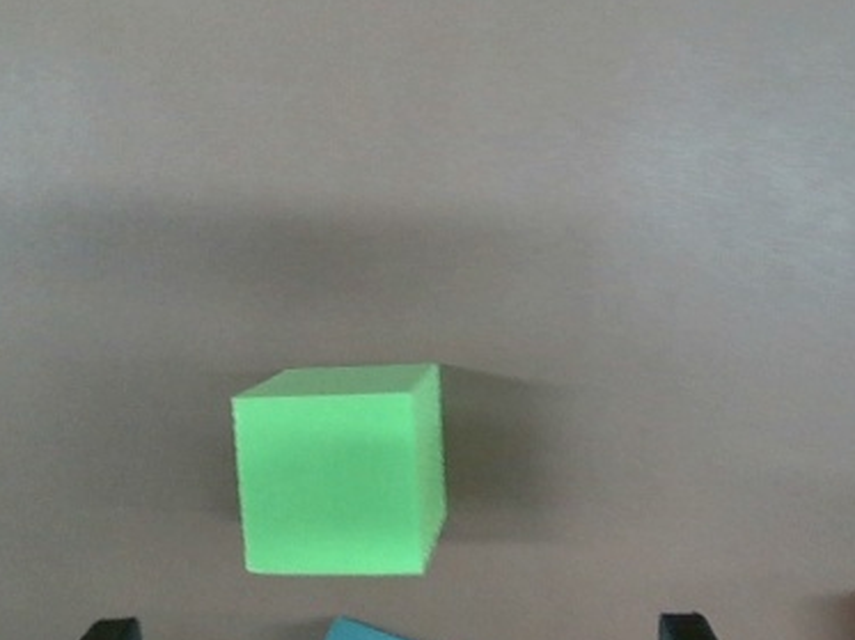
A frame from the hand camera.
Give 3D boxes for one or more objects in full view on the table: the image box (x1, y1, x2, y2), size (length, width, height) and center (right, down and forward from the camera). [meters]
1. green cube: [232, 365, 445, 576], [0.063, 0.062, 0.061], [-0.026, 0.048, 0.318] m

